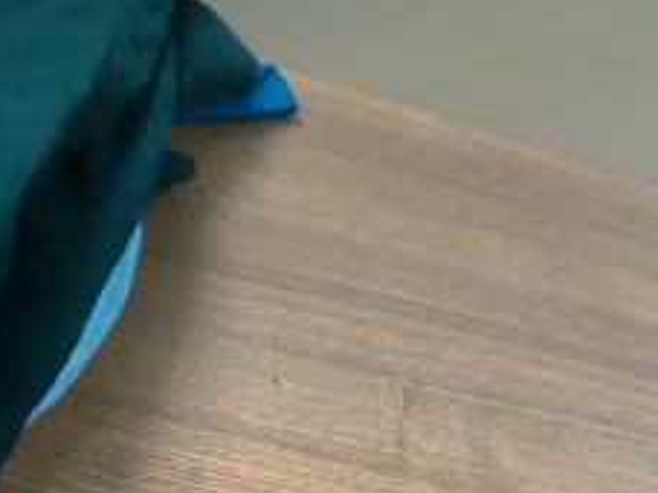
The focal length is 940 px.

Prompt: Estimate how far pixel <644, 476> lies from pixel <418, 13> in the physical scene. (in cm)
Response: They're about 32 cm apart.

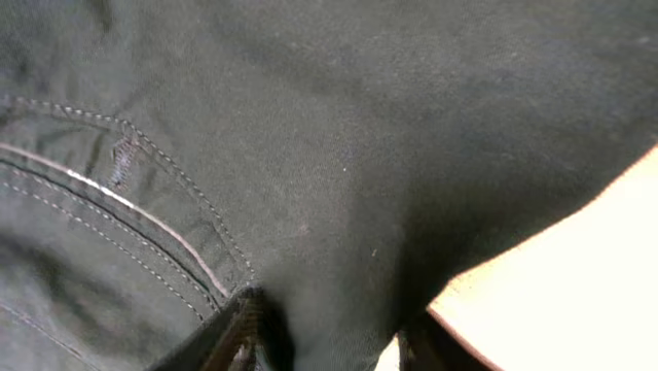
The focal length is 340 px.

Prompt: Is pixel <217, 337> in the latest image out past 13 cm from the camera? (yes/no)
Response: no

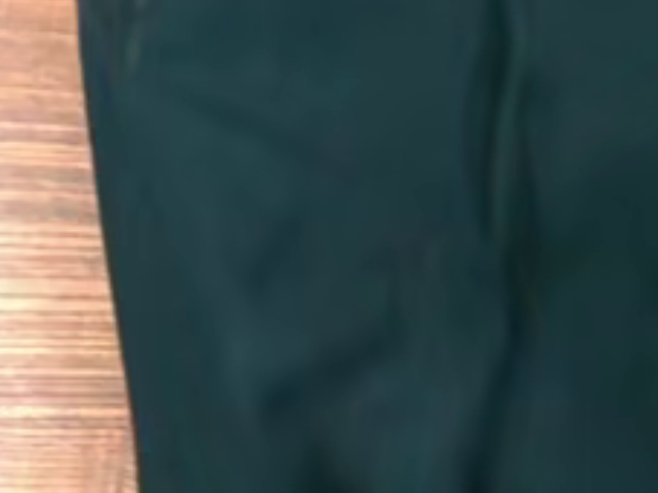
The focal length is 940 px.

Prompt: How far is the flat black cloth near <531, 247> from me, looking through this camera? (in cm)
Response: Approximately 25 cm.

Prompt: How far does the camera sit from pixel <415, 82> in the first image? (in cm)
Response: That's 62 cm.

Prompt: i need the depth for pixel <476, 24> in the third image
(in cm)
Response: It's roughly 25 cm from the lens.

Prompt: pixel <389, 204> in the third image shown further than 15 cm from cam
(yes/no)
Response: yes

